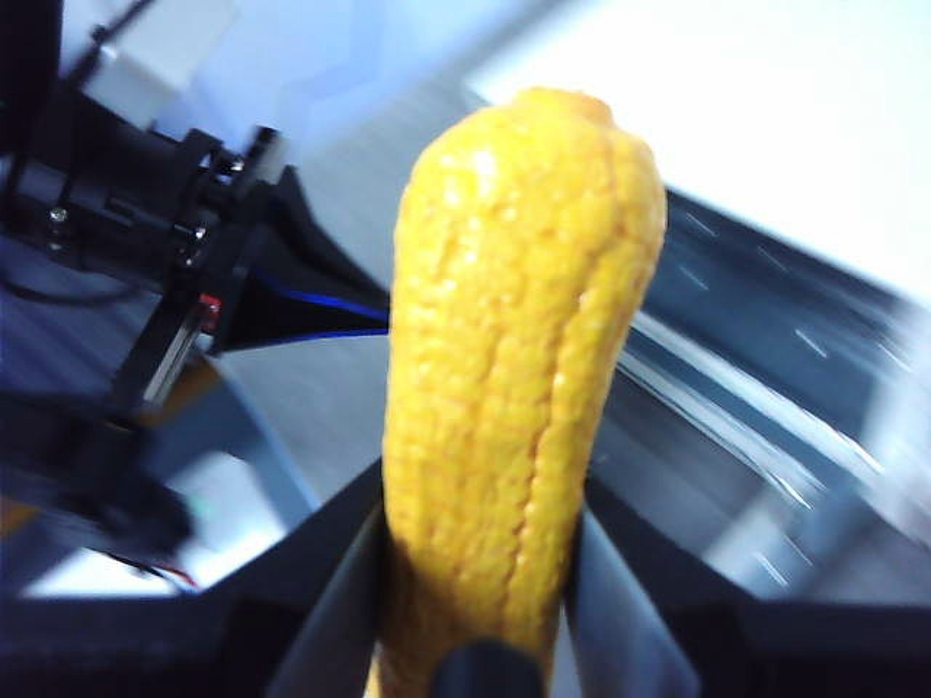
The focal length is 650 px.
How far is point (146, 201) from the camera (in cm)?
24.9
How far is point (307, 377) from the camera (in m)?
0.603
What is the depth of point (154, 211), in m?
0.250
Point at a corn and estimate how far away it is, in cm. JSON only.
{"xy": [509, 378], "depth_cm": 8.7}
